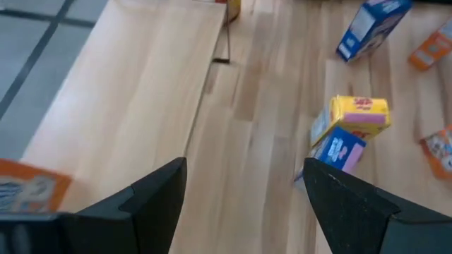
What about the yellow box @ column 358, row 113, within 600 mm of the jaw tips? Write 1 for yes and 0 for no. 1
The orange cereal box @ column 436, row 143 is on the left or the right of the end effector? right
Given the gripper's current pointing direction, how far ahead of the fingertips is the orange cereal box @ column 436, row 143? 25.5 cm
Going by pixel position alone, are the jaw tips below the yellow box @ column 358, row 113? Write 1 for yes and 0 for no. 1
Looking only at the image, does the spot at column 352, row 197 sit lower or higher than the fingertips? lower
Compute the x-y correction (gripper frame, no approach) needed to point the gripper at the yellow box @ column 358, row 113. 16.5 cm right, 3.0 cm down
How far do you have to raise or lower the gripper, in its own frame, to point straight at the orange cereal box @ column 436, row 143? 9.8 cm down
